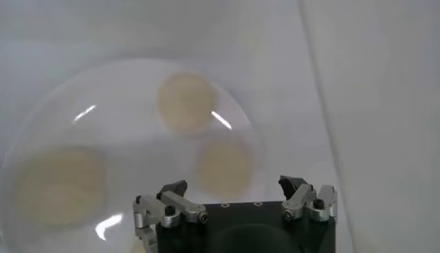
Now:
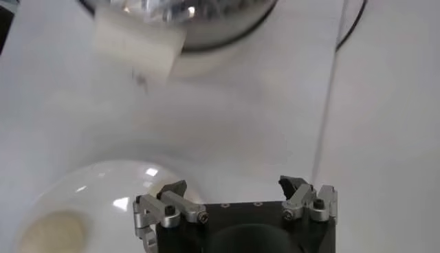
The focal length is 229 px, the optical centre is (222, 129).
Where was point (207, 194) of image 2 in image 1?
[235, 81]
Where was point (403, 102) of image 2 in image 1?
out of view
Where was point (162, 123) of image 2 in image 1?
[151, 13]
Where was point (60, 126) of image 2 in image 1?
[19, 42]
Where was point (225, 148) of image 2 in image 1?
[231, 28]
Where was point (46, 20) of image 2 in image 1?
out of view
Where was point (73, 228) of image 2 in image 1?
[96, 165]
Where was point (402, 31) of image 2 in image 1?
out of view
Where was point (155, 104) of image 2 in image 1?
out of view
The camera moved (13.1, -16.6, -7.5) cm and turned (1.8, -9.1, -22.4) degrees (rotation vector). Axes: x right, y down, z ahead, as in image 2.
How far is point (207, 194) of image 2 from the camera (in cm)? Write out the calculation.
Match in image 1: (235, 81)
Lens distortion: small
Without the rotation = (235, 81) rotated by (-1.8, 9.1, 22.4) degrees = (288, 103)
Disparity in y = 103 - 194 = -91 px
Pixels from centre = 103 - 129 = -26 px
Depth = (focal length × move down - pixels from centre × move ahead) / disparity = (229 × (-16.6) - (-26) × (-7.5)) / (-91) = (-3801.4 - 195) / (-91) = -3996.4 / (-91) = 43.9 cm
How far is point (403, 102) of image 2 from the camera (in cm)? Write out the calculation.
Match in image 1: out of view, so can't triangulate
Depth ≈ 53.9 cm
